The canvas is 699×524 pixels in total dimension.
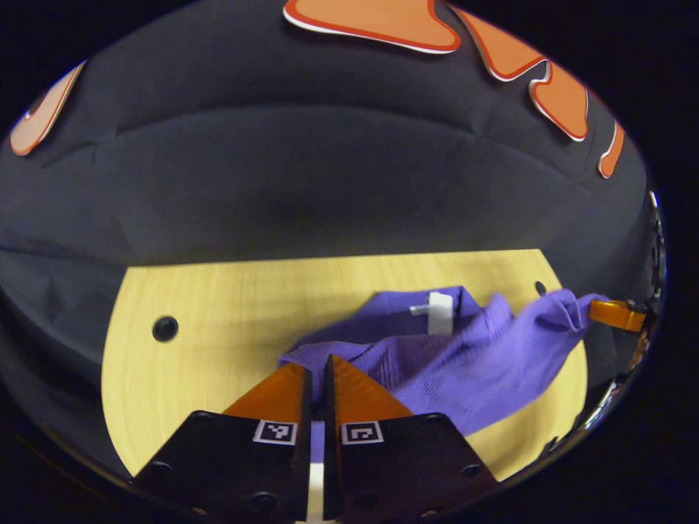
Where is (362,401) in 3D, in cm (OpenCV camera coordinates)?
(0.9, 7.2, 8.9)

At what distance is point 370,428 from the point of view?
0.065 meters

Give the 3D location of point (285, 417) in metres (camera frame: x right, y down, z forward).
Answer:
(-0.023, 0.071, 0.071)

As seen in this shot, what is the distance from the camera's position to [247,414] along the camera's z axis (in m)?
0.068

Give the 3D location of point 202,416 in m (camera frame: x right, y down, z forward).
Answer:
(-0.053, 0.068, 0.057)

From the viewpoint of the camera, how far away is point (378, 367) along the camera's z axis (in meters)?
0.193

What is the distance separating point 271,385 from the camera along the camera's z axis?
96 millimetres

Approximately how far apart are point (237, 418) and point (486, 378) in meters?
0.244

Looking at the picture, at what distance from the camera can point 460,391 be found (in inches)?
7.32

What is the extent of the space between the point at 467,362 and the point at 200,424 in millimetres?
239

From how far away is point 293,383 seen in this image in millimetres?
99

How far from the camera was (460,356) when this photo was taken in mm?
204

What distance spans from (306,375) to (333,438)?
51 mm

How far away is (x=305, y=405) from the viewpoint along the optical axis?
0.270 ft

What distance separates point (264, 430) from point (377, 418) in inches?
1.78

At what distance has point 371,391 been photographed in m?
0.100

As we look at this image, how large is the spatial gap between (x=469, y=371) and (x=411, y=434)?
7.13 inches
